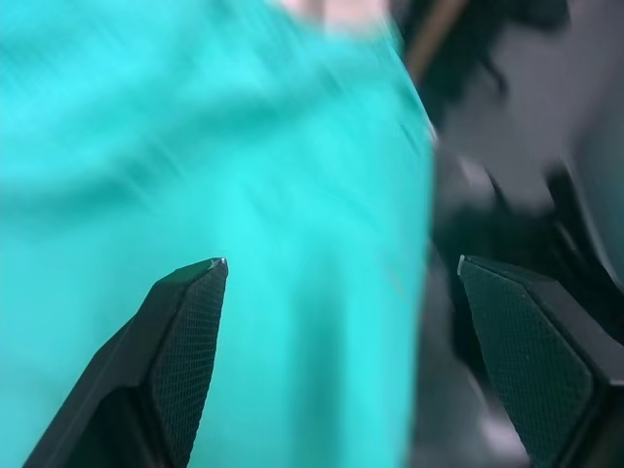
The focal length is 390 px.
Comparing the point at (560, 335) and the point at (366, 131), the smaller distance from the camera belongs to the point at (560, 335).
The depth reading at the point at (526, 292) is 0.076 metres.
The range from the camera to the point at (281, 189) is 0.183 metres.
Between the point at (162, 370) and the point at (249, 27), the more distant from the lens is the point at (249, 27).
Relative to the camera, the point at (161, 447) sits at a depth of 0.065 metres.
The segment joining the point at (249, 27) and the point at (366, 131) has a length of 0.086 metres.
